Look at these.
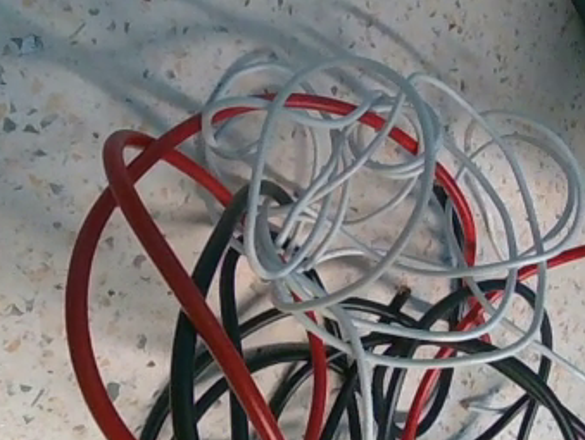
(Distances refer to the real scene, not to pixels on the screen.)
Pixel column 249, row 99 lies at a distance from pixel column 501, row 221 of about 12 cm.
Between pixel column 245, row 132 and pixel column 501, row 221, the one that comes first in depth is pixel column 245, row 132.
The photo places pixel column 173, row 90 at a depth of 15 cm.
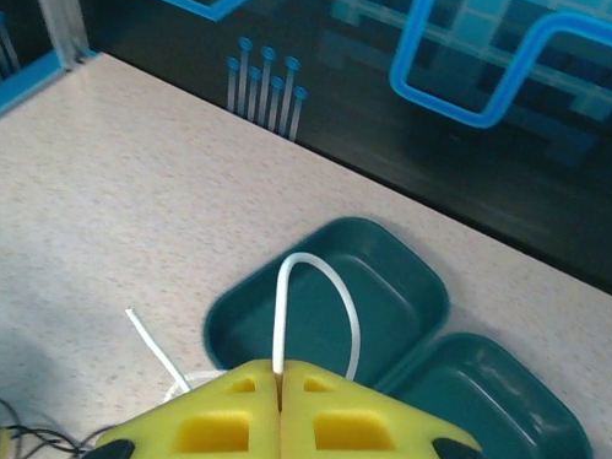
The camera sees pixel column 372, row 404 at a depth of 7 cm.
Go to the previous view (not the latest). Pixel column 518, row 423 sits 25 cm from the camera.
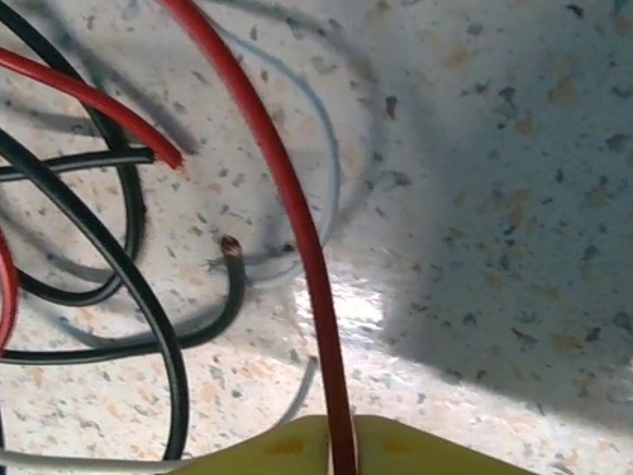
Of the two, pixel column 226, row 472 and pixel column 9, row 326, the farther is pixel column 9, row 326.
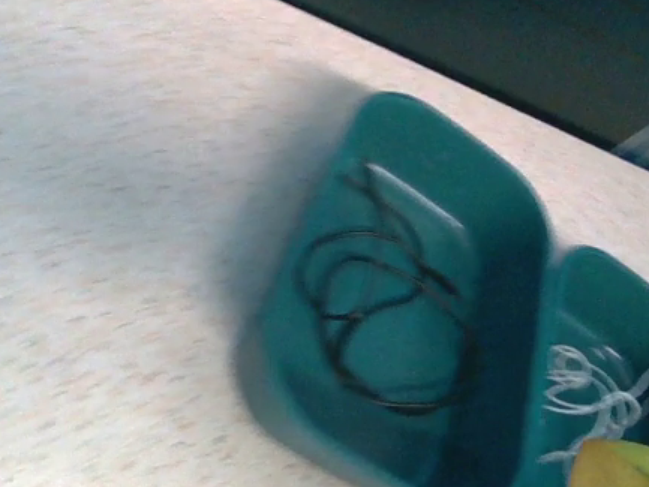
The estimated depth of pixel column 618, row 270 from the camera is 44 cm.
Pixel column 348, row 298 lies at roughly 38 cm from the camera.
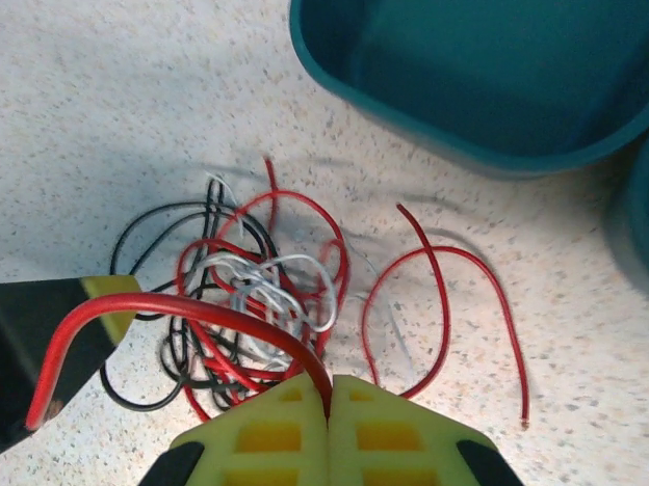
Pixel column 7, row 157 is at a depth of 33 cm.
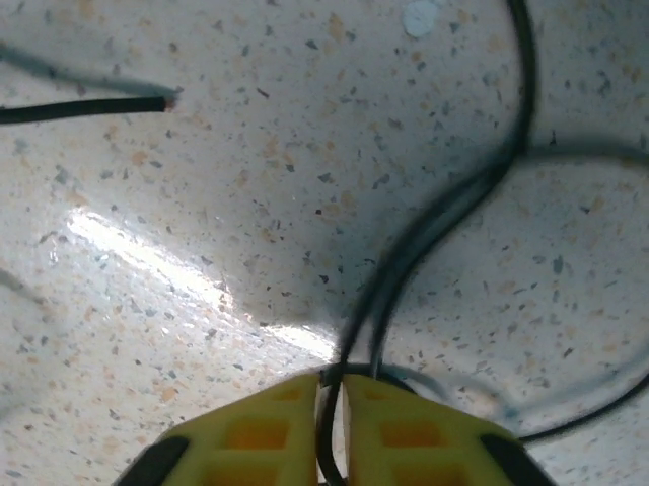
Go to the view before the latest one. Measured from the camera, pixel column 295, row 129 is 26 cm away.
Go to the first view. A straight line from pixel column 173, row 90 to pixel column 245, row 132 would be 2 cm long.
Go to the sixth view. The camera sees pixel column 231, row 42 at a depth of 9 cm.
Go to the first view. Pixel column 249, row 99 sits 15 cm from the camera.
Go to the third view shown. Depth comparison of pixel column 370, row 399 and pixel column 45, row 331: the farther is pixel column 45, row 331.
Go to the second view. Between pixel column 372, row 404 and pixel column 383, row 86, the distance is 56 cm.
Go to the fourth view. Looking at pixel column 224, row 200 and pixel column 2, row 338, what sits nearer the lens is pixel column 2, row 338.
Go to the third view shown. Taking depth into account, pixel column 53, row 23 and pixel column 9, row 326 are 7 cm apart.
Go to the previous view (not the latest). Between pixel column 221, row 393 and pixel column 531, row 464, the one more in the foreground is pixel column 531, row 464.
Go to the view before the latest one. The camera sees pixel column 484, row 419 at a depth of 21 cm.
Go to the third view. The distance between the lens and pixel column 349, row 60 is 9 cm.
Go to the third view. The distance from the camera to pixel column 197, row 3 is 10 cm.
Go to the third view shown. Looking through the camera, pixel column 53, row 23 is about 11 cm away.
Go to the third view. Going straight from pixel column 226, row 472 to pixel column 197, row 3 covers 7 cm.
